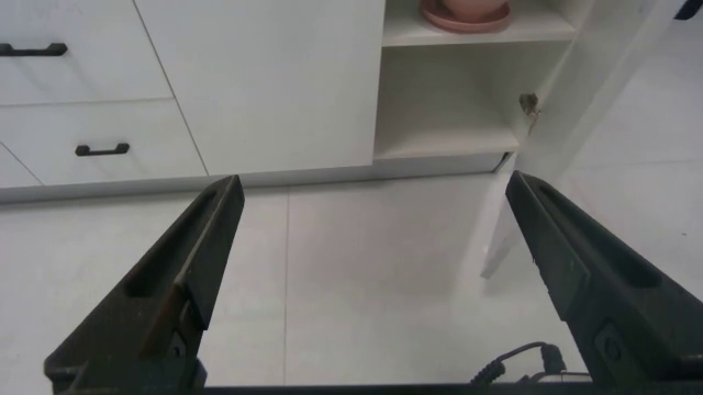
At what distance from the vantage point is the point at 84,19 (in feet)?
1.767

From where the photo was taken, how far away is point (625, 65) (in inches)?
22.66

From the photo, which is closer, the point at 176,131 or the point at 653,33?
the point at 653,33

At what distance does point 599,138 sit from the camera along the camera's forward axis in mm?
1138

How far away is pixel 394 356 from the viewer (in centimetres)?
69.3

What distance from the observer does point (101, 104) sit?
65.3 centimetres

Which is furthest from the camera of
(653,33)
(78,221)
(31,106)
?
(78,221)

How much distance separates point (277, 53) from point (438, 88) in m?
0.561

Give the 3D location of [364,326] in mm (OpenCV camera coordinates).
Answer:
(32, 252, 727)

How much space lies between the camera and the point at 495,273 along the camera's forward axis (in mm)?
808

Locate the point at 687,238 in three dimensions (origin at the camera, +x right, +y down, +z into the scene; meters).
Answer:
(0.862, 0.094, 0.899)

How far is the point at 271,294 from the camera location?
765 mm

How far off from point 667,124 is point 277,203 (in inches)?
52.40

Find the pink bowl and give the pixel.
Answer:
[465,9]

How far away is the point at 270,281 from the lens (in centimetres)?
78.3

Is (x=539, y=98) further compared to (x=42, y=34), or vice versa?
(x=539, y=98)

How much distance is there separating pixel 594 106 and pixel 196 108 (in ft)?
2.404

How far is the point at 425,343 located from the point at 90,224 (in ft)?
2.661
